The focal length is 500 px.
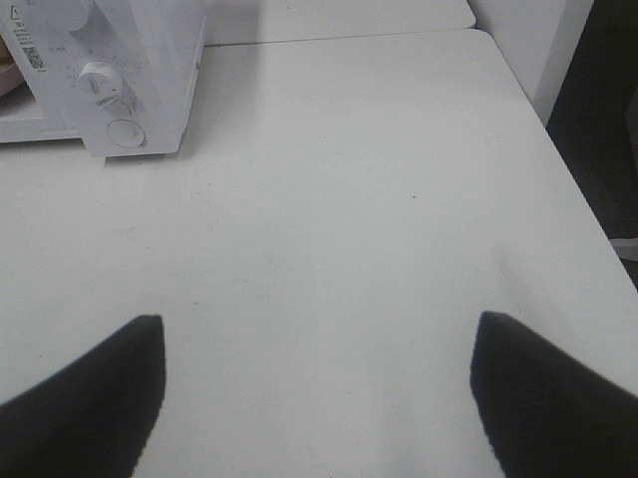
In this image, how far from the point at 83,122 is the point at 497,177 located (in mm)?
417

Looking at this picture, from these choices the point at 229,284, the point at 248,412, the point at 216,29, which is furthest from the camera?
the point at 216,29

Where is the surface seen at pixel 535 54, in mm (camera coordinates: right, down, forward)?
(247, -188, 573)

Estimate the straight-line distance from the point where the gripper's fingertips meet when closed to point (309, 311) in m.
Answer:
0.30

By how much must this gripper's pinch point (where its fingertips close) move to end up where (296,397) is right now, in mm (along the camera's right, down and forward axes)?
(-17, 99, 245)

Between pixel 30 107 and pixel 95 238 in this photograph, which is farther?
pixel 30 107

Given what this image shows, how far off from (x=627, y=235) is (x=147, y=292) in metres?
1.38

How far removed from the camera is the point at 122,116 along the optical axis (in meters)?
0.49

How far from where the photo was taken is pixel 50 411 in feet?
0.25

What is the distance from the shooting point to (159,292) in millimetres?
432

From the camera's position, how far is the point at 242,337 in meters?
0.40

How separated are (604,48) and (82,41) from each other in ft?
7.04

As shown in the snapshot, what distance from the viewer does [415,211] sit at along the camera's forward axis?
1.579 ft

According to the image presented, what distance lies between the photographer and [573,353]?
381 mm

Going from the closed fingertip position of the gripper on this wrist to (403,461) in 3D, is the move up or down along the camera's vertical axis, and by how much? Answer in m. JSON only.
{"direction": "down", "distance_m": 0.130}

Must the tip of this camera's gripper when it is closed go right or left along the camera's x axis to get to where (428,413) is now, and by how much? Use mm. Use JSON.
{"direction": "right", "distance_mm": 77}

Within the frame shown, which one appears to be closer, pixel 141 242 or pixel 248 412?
pixel 248 412

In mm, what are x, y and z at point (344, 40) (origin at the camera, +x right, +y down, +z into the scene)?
(36, -251, 699)

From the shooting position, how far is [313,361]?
38.3 centimetres

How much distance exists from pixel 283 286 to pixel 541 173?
0.950 feet

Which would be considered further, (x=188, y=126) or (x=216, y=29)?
(x=216, y=29)

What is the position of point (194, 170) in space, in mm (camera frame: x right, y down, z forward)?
(-132, -52, 533)

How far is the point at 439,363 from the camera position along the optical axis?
1.240ft

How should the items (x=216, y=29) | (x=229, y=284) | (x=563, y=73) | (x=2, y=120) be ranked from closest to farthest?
(x=229, y=284) < (x=2, y=120) < (x=563, y=73) < (x=216, y=29)

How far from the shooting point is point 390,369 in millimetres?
376

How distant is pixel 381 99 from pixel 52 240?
1.279 feet

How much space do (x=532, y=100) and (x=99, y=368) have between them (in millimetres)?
603
